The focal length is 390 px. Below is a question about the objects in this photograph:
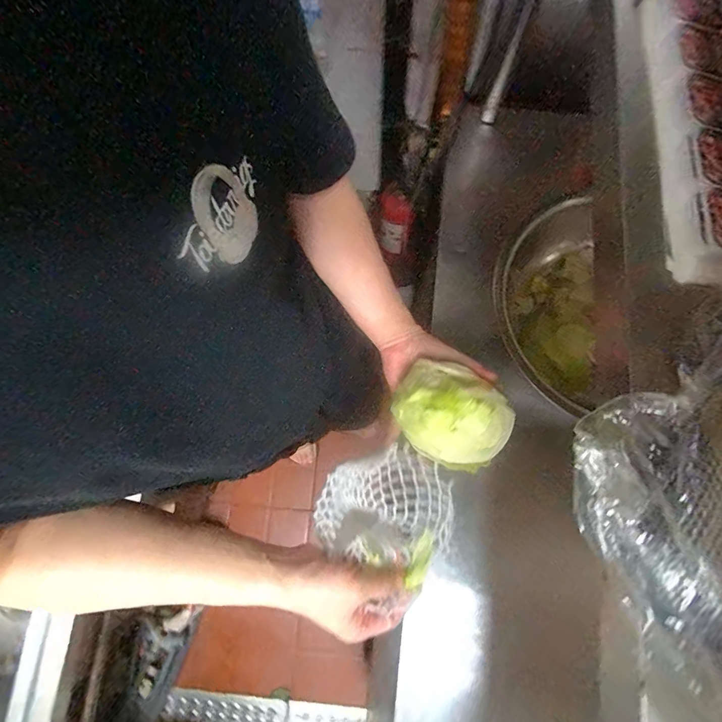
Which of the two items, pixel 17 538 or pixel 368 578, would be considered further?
pixel 368 578

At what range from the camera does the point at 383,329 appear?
1.683ft

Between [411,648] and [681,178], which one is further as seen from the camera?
[411,648]

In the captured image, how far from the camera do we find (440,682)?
0.614 meters

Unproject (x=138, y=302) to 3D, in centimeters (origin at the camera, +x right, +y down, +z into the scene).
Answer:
(-25.2, -6.6, 43.7)

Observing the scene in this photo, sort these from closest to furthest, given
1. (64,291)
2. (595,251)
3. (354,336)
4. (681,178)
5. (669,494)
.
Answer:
1. (669,494)
2. (681,178)
3. (64,291)
4. (354,336)
5. (595,251)

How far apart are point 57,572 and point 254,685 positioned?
1.340 meters

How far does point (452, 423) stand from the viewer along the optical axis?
389 millimetres

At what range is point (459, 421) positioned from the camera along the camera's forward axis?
1.287 ft

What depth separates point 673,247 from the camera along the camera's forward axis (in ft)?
0.820

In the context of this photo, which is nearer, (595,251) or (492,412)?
(492,412)

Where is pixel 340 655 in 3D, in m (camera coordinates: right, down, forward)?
(-0.072, 1.011, 1.327)

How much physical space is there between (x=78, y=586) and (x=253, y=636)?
4.400 feet

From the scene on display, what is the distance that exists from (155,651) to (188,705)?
21.0 centimetres

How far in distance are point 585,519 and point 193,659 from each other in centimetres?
159.3

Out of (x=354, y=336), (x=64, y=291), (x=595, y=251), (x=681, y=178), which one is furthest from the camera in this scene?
(x=595, y=251)

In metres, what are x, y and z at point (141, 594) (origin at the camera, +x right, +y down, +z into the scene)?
(-0.209, 0.221, 0.366)

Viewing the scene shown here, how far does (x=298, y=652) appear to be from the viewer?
1.384 meters

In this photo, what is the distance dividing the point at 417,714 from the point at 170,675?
1.131 meters

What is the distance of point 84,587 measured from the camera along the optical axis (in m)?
0.349

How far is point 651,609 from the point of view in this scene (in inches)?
7.69

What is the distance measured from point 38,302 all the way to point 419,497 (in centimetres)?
46.0

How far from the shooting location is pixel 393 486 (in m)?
0.481
